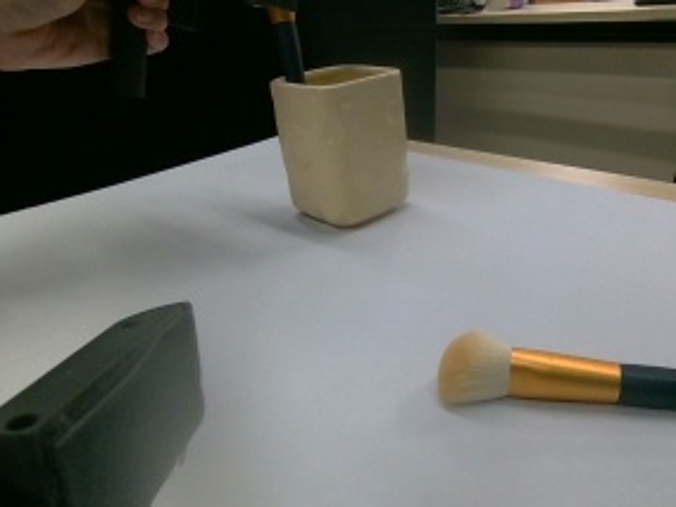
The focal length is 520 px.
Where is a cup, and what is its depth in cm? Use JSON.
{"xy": [339, 144], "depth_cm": 36.8}
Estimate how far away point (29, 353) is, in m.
0.29
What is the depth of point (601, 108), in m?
1.44
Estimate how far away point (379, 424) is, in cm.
22.1
